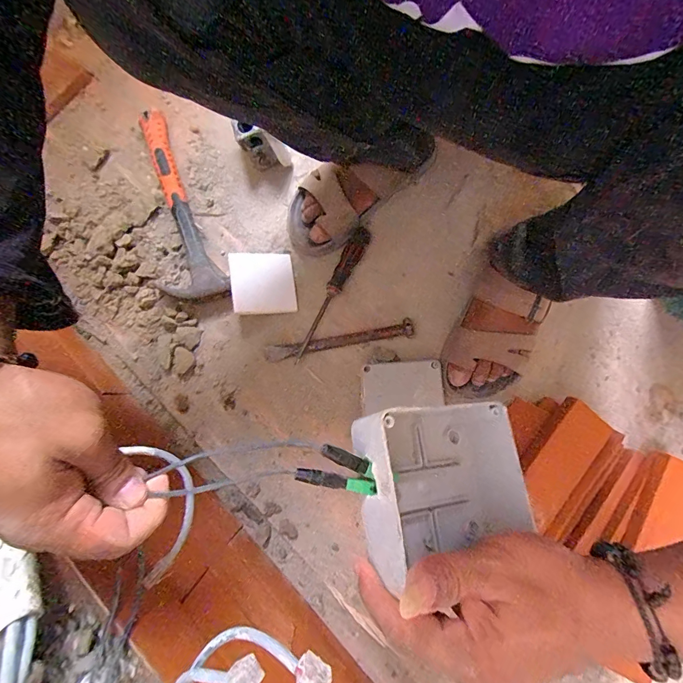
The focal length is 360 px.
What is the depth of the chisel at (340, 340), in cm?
49.6
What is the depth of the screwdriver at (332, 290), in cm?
50.5
